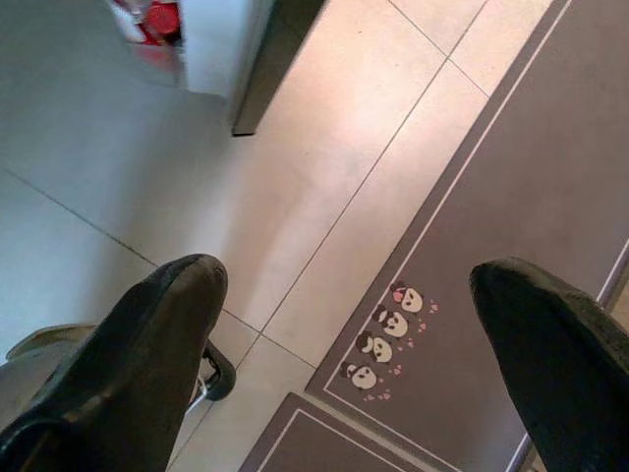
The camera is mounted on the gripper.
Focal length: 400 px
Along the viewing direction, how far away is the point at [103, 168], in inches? That's 21.9 in.
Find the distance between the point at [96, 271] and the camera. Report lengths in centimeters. Approximately 56.1 cm.
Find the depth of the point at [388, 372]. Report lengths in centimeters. Looks like 70.3 cm.
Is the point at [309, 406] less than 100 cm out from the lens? yes
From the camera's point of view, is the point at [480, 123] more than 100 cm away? no
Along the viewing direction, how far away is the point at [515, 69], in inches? Maybe 29.9 in.
